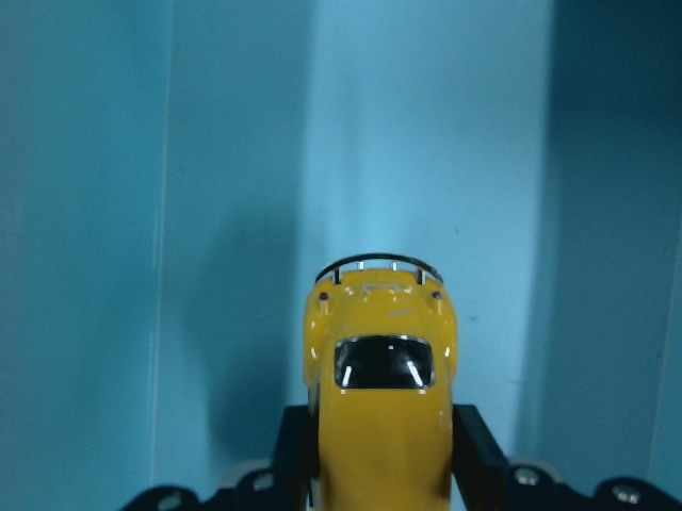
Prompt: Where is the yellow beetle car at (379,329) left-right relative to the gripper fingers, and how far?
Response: Left by 2mm

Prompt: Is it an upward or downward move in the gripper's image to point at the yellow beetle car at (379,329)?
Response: Up

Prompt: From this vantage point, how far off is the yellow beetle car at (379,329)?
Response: 135mm

